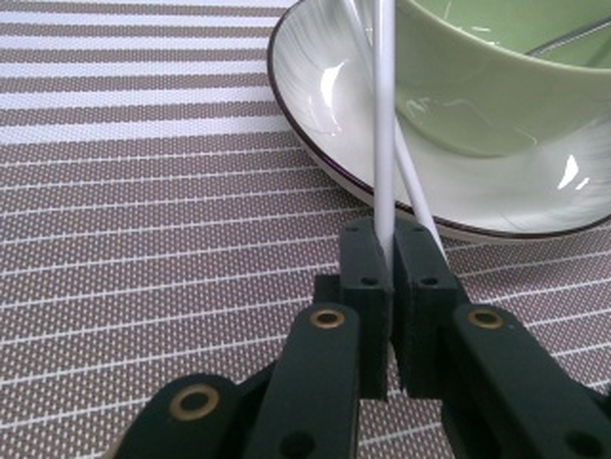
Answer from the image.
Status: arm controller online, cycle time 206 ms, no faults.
Depth estimate for the metal utensil @ [590, 29], please. Answer in cm. Roughly is fine. -> 17 cm
Work out how far the pale green bowl @ [514, 90] is from the camera's viewpoint. Answer in cm. Roughly is fine. -> 14 cm
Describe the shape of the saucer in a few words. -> Round with a curved rim
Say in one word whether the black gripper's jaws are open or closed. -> Closed
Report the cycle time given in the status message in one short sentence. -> The cycle time is 206 ms.
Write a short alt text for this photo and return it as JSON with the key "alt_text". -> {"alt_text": "A black gripper in front of a green bowl on a dark-rimmed white saucer, with thin white sticks and a striped woven mat."}
